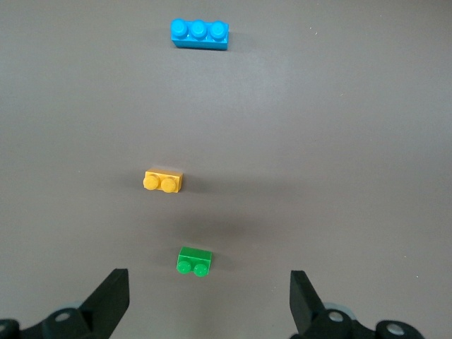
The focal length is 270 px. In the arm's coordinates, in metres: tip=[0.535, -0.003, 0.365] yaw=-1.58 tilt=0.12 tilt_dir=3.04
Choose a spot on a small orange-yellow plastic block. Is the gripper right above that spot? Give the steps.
Small orange-yellow plastic block: pixel (164, 180)
Where the gripper would land: (224, 165)
Offset right in the image ≈ -0.107 m
Offset up in the image ≈ -0.016 m
Image right, in the arm's axes = (cos(yaw), sin(yaw)) = (cos(-1.58), sin(-1.58)) = (-0.009, -1.000)
Image up, in the arm's axes = (-sin(yaw), cos(yaw)) = (1.000, -0.009)
Move = offset right × image right + offset up × image up = -0.107 × (-0.009, -1.000) + (-0.016) × (1.000, -0.009) = (-0.015, 0.107) m
Goal = tip + move = (0.535, -0.003) + (-0.015, 0.107) = (0.520, 0.104) m
Distance to move = √((-0.015)² + 0.107²) = 0.108 m
Lined up (within 0.02 m)? 0.108 ≥ 0.02, so no
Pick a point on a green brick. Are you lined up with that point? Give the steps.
Green brick: pixel (193, 260)
Where the gripper would land: (224, 165)
Offset right in the image ≈ -0.061 m
Offset up in the image ≈ -0.178 m
Image right, in the arm's axes = (cos(yaw), sin(yaw)) = (cos(-1.58), sin(-1.58)) = (-0.009, -1.000)
Image up, in the arm's axes = (-sin(yaw), cos(yaw)) = (1.000, -0.009)
Move = offset right × image right + offset up × image up = -0.061 × (-0.009, -1.000) + (-0.178) × (1.000, -0.009) = (-0.177, 0.063) m
Goal = tip + move = (0.535, -0.003) + (-0.177, 0.063) = (0.358, 0.060) m
Distance to move = √((-0.177)² + 0.063²) = 0.188 m
Lined up (within 0.02 m)? 0.188 ≥ 0.02, so no
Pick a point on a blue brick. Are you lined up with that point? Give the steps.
Blue brick: pixel (188, 34)
Where the gripper would land: (224, 165)
Offset right in the image ≈ -0.054 m
Offset up in the image ≈ 0.228 m
Image right, in the arm's axes = (cos(yaw), sin(yaw)) = (cos(-1.58), sin(-1.58)) = (-0.009, -1.000)
Image up, in the arm's axes = (-sin(yaw), cos(yaw)) = (1.000, -0.009)
Move = offset right × image right + offset up × image up = -0.054 × (-0.009, -1.000) + 0.228 × (1.000, -0.009) = (0.228, 0.052) m
Goal = tip + move = (0.535, -0.003) + (0.228, 0.052) = (0.763, 0.049) m
Distance to move = √(0.228² + 0.052²) = 0.234 m
Lined up (within 0.02 m)? 0.234 ≥ 0.02, so no
